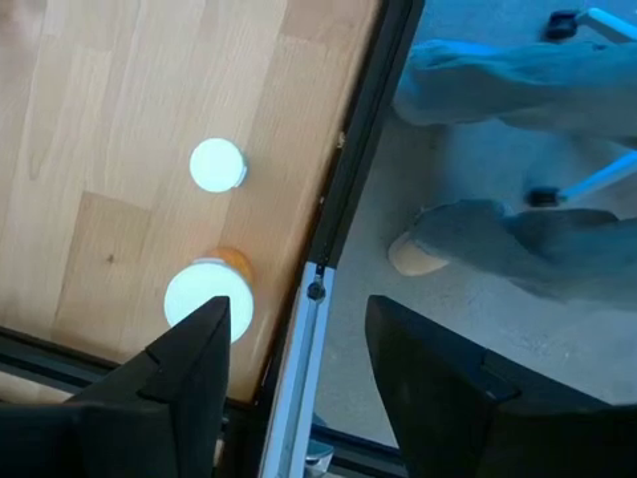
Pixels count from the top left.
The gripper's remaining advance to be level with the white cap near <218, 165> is 11.4 centimeters.
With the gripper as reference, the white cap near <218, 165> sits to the left.
